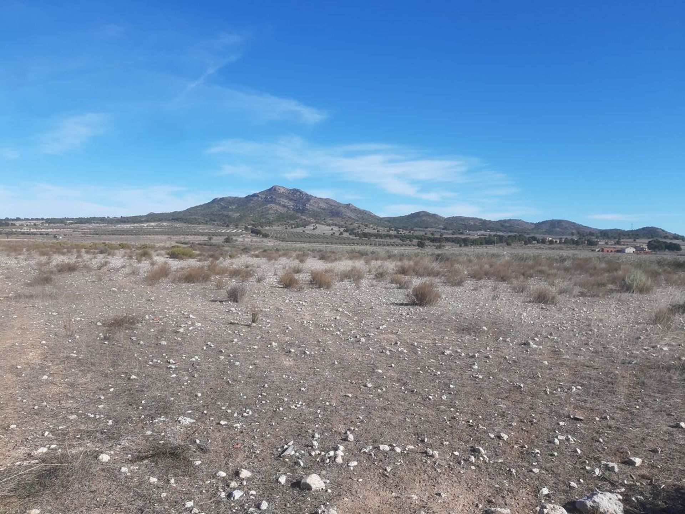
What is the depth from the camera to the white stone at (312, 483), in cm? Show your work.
Edges: (300, 484), (324, 484)
Physical span across the line of sight ≈ 21.3 cm
Span in the image = 324 − 300 = 24 px
Focal length ≈ 450 px
Depth = focal length × physical span ÷ span in the image = 450 × 21.3 ÷ 24 = 399.4 cm
